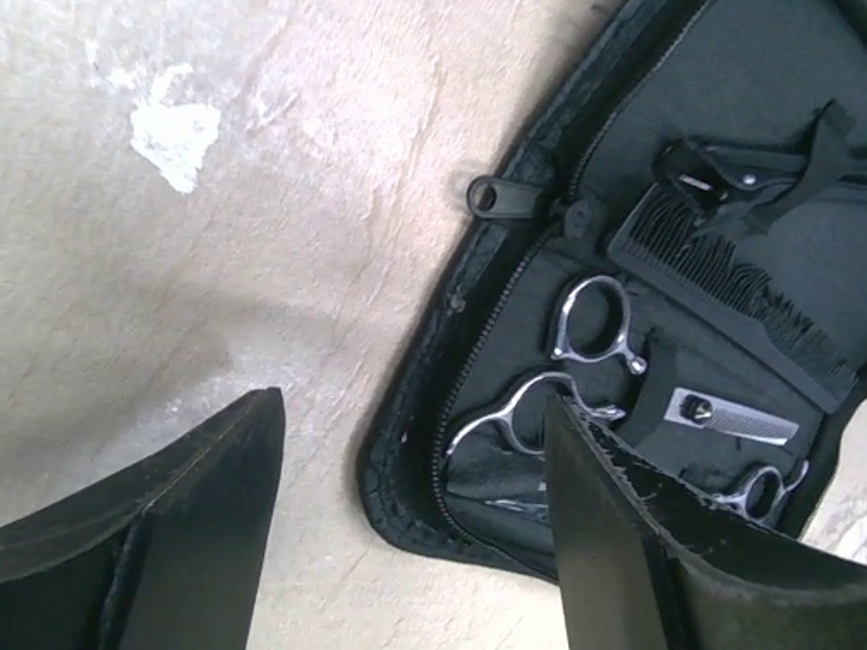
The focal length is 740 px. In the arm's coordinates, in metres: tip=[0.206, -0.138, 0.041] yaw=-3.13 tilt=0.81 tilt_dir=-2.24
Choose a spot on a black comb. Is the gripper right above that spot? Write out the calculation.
Black comb: pixel (684, 263)
Going straight down, the gripper lands at: (339, 361)
Error right in the picture ≈ 0.106 m
Error up in the picture ≈ 0.015 m
Picture right, in the arm's axes = (cos(yaw), sin(yaw)) = (cos(-3.13), sin(-3.13)) = (-1.000, -0.012)
Picture up, in the arm's axes = (-sin(yaw), cos(yaw)) = (0.012, -1.000)
Move = error right × picture right + error up × picture up = 0.106 × (-1.000, -0.012) + 0.015 × (0.012, -1.000) = (-0.106, -0.016) m
Target = tip + move = (0.206, -0.138) + (-0.106, -0.016) = (0.100, -0.154) m
Distance to move = √((-0.106)² + (-0.016)²) = 0.107 m
Lined up (within 0.02 m)? 0.107 ≥ 0.02, so no
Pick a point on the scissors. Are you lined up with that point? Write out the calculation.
Scissors: pixel (764, 487)
Going straight down, the gripper lands at: (339, 361)
Error right in the picture ≈ 0.175 m
Error up in the picture ≈ -0.084 m
Picture right, in the arm's axes = (cos(yaw), sin(yaw)) = (cos(-3.13), sin(-3.13)) = (-1.000, -0.012)
Picture up, in the arm's axes = (-sin(yaw), cos(yaw)) = (0.012, -1.000)
Move = error right × picture right + error up × picture up = 0.175 × (-1.000, -0.012) + (-0.084) × (0.012, -1.000) = (-0.176, 0.082) m
Target = tip + move = (0.206, -0.138) + (-0.176, 0.082) = (0.030, -0.056) m
Distance to move = √((-0.176)² + 0.082²) = 0.194 m
Lined up (within 0.02 m)? 0.194 ≥ 0.02, so no
